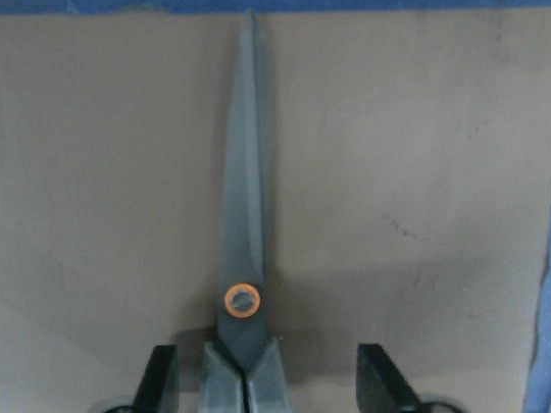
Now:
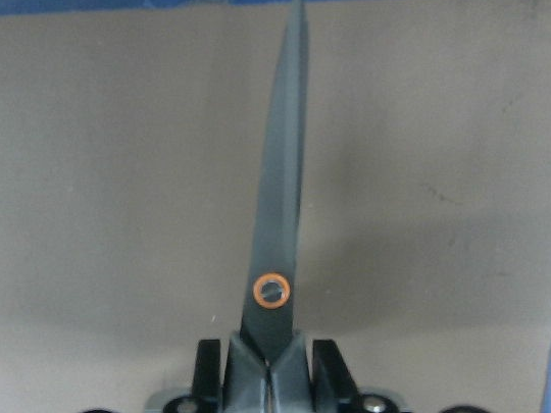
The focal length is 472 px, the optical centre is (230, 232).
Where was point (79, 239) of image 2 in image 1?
out of view
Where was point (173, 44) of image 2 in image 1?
[102, 55]
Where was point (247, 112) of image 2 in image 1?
[188, 135]
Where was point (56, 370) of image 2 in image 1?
out of view
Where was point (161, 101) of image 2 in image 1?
[88, 120]
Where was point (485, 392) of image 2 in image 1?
out of view
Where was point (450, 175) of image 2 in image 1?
[413, 207]
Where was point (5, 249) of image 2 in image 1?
out of view
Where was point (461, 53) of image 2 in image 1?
[423, 74]
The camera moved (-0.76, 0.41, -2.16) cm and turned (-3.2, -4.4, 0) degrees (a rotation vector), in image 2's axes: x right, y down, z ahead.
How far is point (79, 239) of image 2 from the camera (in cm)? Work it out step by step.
Same point in image 1: out of view, so can't triangulate
Estimated depth ≈ 17.7 cm
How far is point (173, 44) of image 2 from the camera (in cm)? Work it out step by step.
Same point in image 1: (102, 55)
Lens distortion: small
With the camera's turn undone = (102, 55) rotated by (3.2, 4.4, 0) degrees = (138, 28)
Parallax in x = 138 - 173 = -35 px
Pixels from centre = 138 - 230 = -92 px
Depth = (focal length × move right - pixels from centre × move ahead) / parallax = (472 × (-0.76) - (-92) × (-2.16)) / (-35) = (-358.72 - 198.72) / (-35) = -557.44 / (-35) = 15.9 cm
